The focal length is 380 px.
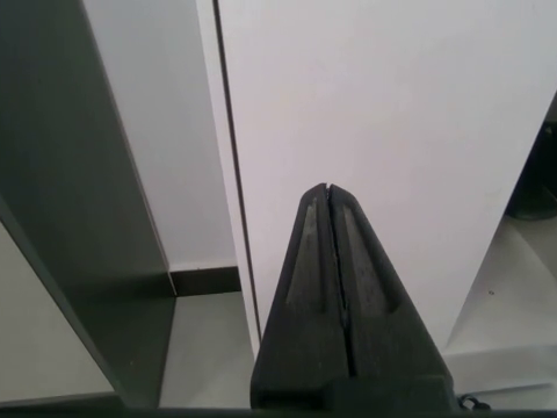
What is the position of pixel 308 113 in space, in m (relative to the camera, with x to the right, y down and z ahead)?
(0.024, -0.075, 0.299)

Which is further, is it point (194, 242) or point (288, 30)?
point (194, 242)

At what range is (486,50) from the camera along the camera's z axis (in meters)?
0.276

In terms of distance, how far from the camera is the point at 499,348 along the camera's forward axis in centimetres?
55.1

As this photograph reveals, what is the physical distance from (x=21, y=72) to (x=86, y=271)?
221 mm

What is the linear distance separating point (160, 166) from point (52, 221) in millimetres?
267

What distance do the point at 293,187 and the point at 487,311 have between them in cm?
44.7

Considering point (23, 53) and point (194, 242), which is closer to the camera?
point (23, 53)

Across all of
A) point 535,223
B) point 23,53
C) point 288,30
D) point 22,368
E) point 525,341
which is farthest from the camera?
point 535,223

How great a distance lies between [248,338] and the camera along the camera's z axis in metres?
0.750

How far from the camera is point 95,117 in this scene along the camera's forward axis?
1.678ft

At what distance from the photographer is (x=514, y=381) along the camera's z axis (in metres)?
0.614

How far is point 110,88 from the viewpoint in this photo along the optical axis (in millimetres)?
563

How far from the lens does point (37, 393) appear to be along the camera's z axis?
1.682 ft

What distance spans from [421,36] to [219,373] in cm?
63.9

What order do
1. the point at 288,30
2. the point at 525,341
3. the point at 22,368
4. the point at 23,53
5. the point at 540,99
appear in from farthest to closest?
1. the point at 525,341
2. the point at 22,368
3. the point at 23,53
4. the point at 540,99
5. the point at 288,30

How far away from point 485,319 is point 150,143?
0.606 m

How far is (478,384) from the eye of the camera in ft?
2.017

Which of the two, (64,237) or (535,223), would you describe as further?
(535,223)

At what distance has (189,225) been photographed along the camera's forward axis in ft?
2.397

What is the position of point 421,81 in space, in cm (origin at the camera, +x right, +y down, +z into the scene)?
(11.1, -9.8, 28.8)

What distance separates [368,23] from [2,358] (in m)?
0.529

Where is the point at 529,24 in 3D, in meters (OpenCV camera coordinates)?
(0.183, -0.134, 0.266)
